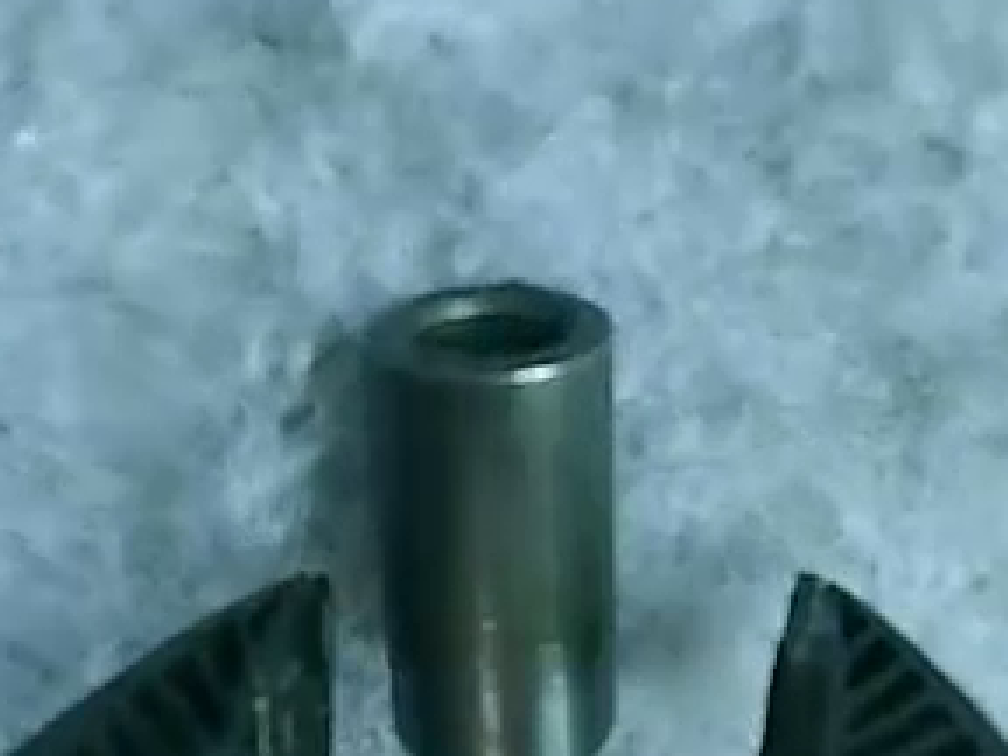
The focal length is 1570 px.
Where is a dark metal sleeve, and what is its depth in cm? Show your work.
Location: (495, 523)
Endpoints: (376, 538), (613, 527)
Apparent span = sqrt((613 - 376)^2 + (538 - 527)^2) = 237 px
True span: about 1.8 cm
Distance = focal length * true span / apparent span = 1570 * 1.8 / 237 = 11.9 cm
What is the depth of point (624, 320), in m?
0.120
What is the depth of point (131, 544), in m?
0.128
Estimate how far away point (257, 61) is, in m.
0.113
